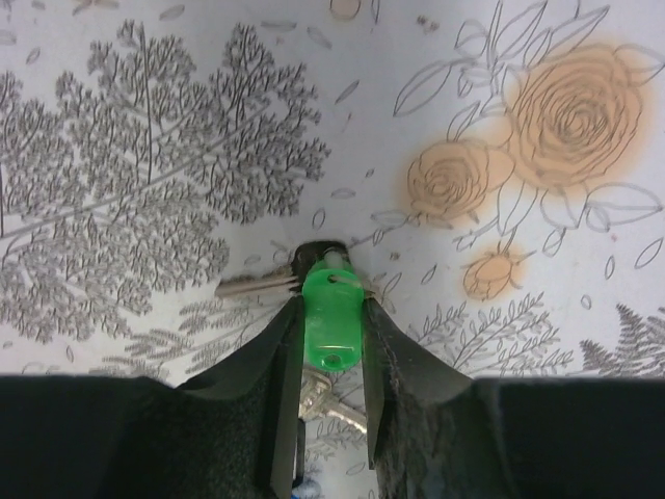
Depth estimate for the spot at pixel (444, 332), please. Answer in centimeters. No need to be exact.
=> 16
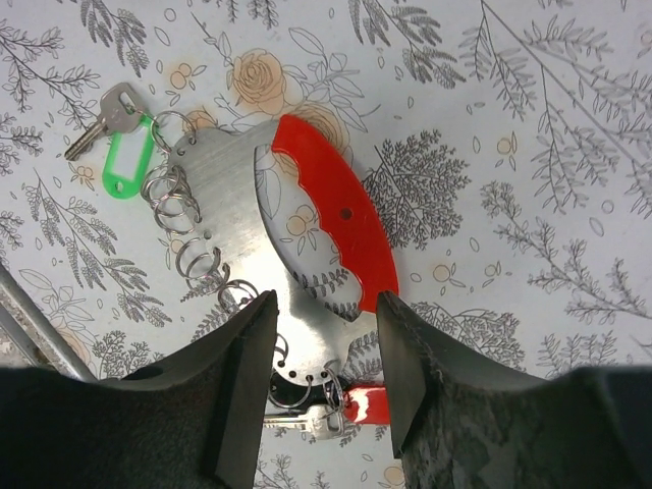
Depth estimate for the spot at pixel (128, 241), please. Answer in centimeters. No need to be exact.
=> 22
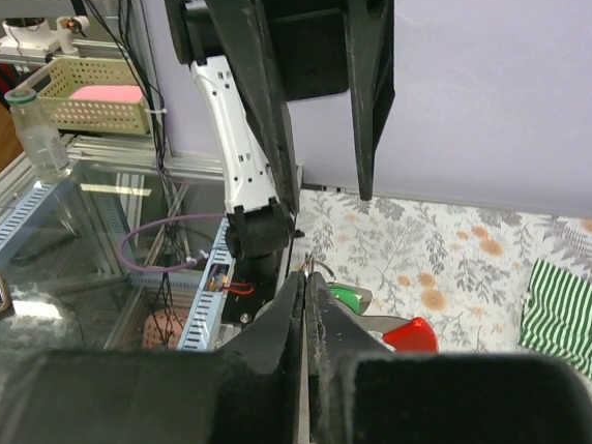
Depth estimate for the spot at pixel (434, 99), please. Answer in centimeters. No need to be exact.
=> 74
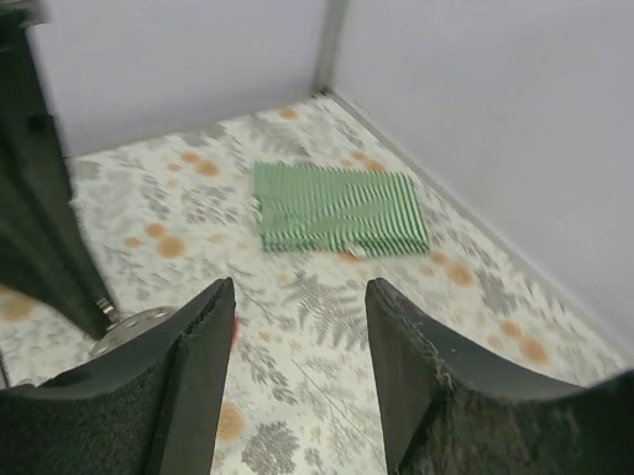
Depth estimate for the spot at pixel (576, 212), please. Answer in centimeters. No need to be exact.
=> 71
